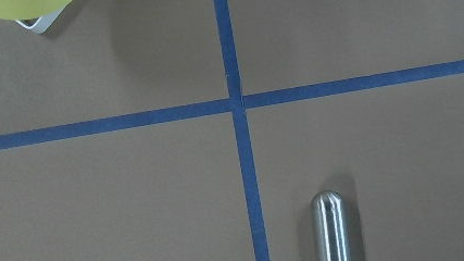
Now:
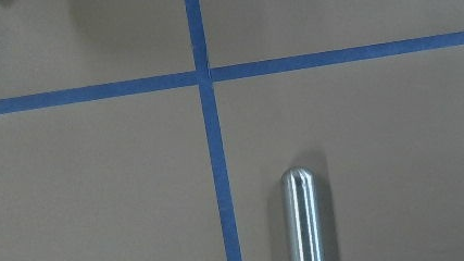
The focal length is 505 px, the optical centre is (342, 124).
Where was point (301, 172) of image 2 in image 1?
[330, 196]
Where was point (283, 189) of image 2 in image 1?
[313, 213]
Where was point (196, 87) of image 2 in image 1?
[229, 114]
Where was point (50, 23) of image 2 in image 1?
[93, 55]
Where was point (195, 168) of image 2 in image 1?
[228, 192]
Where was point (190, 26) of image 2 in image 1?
[224, 56]
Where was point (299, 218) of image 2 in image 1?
[329, 241]
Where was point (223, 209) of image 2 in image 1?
[255, 232]
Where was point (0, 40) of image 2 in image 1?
[47, 72]
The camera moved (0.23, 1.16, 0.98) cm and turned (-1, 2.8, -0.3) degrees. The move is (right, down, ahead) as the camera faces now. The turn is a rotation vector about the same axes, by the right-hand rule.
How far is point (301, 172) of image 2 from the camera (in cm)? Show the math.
In image 1: (330, 196)
Lens distortion: small
Without the rotation = (330, 196) rotated by (1, -2.8, 0.3) degrees = (305, 187)
Disparity in y = 187 - 172 = 15 px
Pixels from centre = 187 - 124 = 63 px
Depth = (focal length * move down - pixels from centre * move ahead) / disparity = (505 * 1.16 - 63 * 0.98) / 15 = (585.8 - 61.74) / 15 = 524.06 / 15 = 34.9 cm
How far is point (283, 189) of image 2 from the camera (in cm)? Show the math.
In image 1: (313, 213)
Lens distortion: small
Without the rotation = (313, 213) rotated by (1, -2.8, 0.3) degrees = (288, 204)
Disparity in y = 204 - 189 = 15 px
Pixels from centre = 204 - 124 = 80 px
Depth = (focal length * move down - pixels from centre * move ahead) / disparity = (505 * 1.16 - 80 * 0.98) / 15 = (585.8 - 78.4) / 15 = 507.4 / 15 = 33.8 cm
